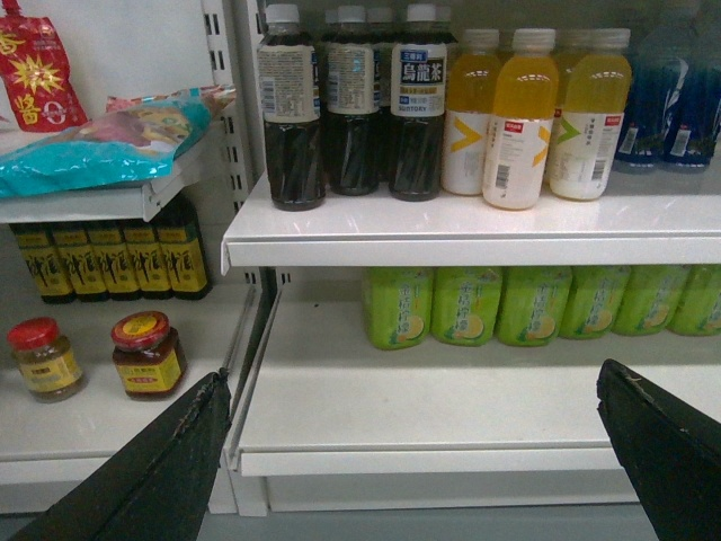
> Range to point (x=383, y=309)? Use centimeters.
68.0cm
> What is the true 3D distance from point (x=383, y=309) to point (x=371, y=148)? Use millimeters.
240mm
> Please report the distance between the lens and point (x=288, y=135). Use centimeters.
49.8cm
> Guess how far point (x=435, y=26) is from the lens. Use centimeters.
49.3cm
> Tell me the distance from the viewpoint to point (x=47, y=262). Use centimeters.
79.3cm
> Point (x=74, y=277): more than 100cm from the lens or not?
No
